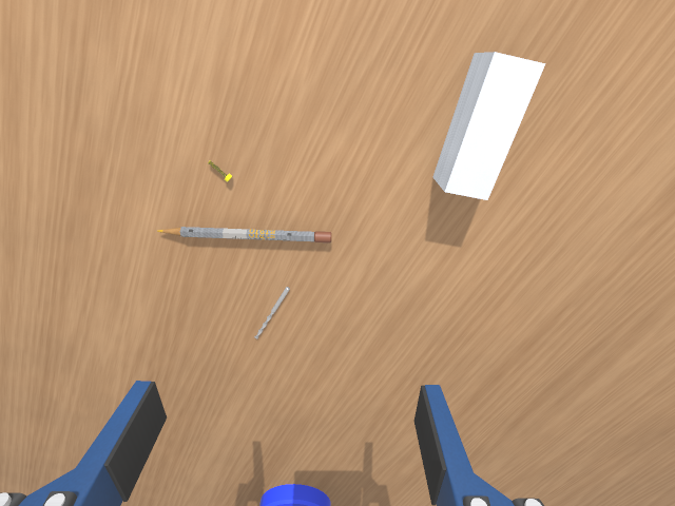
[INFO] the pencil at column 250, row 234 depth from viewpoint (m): 0.26
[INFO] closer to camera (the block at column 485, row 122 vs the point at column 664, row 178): block at column 485, row 122
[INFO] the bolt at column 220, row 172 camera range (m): 0.24
